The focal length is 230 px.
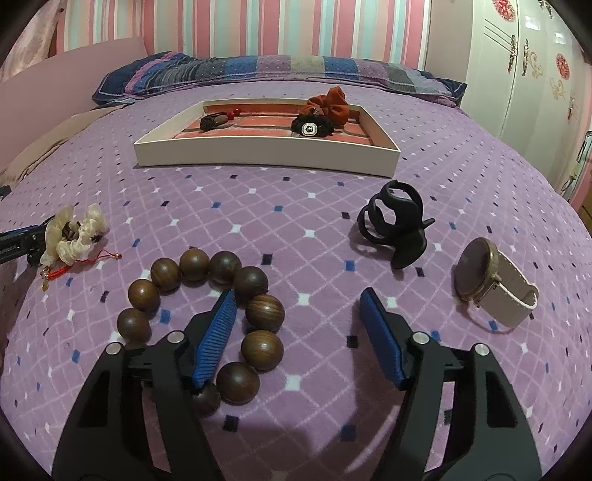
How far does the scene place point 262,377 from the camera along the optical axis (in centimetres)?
9.1

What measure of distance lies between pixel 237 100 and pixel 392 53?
1.57 metres

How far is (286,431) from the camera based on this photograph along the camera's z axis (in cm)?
7.2

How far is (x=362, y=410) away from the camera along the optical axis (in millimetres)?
78

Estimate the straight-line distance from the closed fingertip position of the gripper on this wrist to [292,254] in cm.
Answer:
3.0

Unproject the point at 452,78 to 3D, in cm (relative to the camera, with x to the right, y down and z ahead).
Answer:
(95.4, -95.4, 88.9)

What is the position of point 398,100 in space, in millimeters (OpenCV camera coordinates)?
(393, -514, 695)

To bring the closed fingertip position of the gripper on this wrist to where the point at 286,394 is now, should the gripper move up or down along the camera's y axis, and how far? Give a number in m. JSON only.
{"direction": "down", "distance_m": 0.036}

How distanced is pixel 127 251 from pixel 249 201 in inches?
4.29

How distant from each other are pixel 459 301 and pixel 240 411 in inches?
5.79

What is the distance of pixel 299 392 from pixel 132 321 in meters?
0.09

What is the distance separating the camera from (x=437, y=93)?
877mm

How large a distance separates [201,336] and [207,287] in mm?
54

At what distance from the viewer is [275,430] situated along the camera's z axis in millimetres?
73

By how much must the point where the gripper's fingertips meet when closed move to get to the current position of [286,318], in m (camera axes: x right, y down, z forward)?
(-0.006, 0.007, -0.014)

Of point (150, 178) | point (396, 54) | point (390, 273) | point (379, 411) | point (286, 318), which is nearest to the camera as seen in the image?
point (379, 411)

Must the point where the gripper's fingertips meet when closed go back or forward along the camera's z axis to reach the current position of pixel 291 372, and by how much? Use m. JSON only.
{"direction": "back", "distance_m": 0.035}

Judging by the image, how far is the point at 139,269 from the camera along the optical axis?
0.423ft

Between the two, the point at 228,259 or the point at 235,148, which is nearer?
the point at 228,259

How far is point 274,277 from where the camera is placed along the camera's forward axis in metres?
0.13

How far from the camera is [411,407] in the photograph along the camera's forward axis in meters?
0.04

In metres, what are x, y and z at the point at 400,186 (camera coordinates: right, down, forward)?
(0.070, -0.033, 0.138)

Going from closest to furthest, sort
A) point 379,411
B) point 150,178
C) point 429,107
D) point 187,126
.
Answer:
point 379,411 → point 150,178 → point 187,126 → point 429,107

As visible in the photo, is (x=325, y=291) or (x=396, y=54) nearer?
(x=325, y=291)

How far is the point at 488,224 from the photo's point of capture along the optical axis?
0.587 ft

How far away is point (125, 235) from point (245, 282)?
12.3 centimetres

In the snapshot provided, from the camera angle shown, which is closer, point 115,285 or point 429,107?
point 115,285
